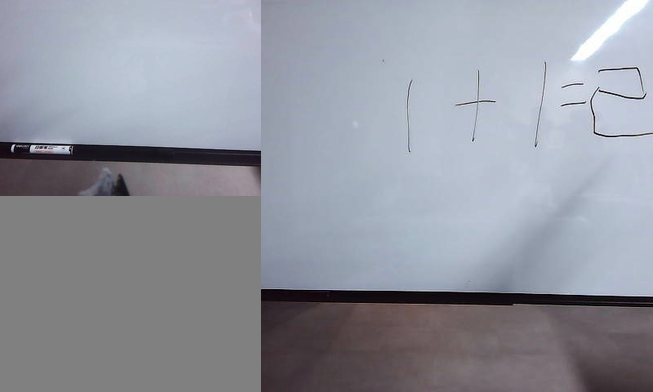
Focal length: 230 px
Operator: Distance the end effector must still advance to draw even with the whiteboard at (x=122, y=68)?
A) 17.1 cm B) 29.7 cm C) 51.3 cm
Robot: B
